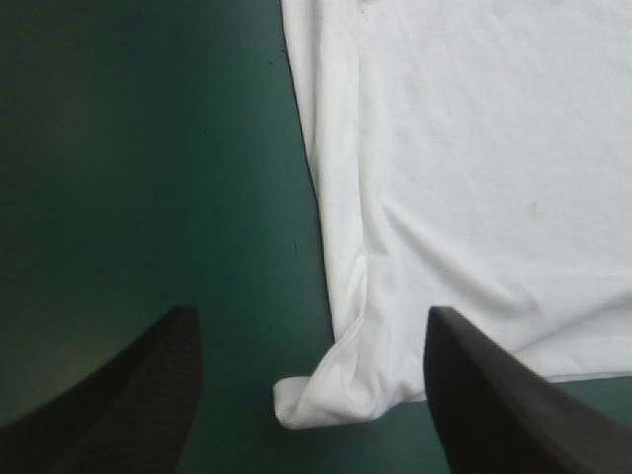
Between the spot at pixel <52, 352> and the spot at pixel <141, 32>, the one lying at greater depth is the spot at pixel <141, 32>.
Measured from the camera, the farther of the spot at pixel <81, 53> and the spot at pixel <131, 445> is the spot at pixel <81, 53>.
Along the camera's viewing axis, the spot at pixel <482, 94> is 13.7 inches out.
